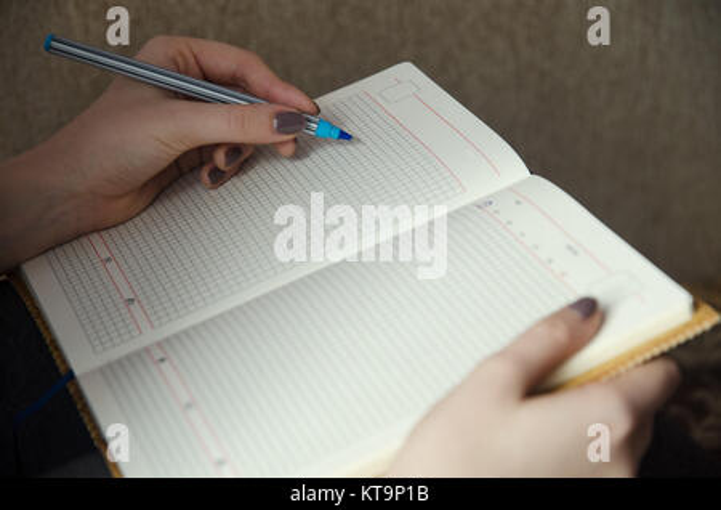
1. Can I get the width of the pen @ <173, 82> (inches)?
0.3 inches
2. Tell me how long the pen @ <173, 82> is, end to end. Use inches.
5.5 inches
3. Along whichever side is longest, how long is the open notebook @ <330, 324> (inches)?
8.5 inches
